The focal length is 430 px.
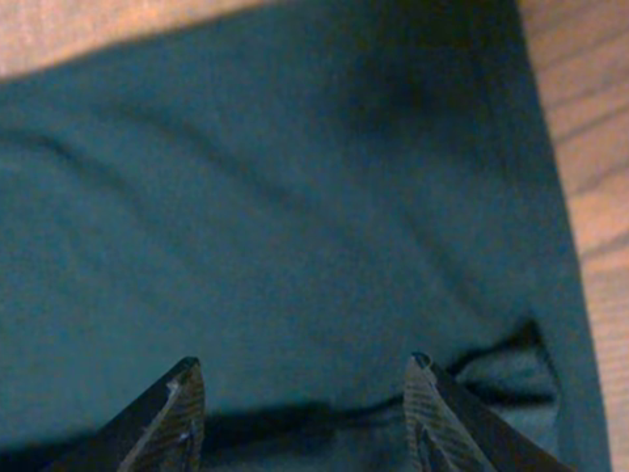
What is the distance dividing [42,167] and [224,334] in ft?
0.39

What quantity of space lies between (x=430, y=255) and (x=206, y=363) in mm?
114

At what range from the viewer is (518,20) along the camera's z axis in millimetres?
154

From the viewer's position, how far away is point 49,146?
19.8 centimetres

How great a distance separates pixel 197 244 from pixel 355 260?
72mm

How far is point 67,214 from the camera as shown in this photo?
0.20m

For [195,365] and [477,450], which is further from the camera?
[195,365]

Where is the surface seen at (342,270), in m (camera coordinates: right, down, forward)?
(0.012, 0.015, 0.180)

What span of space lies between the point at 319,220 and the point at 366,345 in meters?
0.06

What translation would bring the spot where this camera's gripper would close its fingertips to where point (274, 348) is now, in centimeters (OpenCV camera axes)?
(-1.5, 1.6, 9.7)

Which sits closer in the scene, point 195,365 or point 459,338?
point 195,365

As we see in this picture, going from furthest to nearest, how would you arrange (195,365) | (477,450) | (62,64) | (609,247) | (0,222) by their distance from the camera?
(0,222) > (62,64) > (609,247) > (195,365) > (477,450)

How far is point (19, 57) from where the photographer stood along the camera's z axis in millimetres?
193

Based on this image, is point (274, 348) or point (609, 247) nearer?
point (609, 247)

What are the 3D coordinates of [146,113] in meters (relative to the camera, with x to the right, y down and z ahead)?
(-0.075, -0.054, 0.186)

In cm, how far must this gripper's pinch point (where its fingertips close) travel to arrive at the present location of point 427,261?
9.5

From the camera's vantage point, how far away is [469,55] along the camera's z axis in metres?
0.16

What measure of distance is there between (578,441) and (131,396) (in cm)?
20.2

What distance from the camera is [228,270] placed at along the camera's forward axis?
0.19m

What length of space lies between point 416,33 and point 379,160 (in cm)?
4.9

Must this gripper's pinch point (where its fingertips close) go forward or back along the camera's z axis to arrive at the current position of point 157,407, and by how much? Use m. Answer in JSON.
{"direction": "back", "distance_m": 0.026}

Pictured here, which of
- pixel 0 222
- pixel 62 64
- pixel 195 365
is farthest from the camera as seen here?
pixel 0 222

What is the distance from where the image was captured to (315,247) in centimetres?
18.1

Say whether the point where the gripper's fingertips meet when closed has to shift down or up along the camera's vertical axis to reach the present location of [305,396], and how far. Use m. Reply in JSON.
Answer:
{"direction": "down", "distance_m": 0.038}

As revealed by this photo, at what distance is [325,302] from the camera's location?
184 mm

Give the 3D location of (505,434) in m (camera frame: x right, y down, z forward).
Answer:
(0.028, 0.029, 0.062)

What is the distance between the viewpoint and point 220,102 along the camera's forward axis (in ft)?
0.59
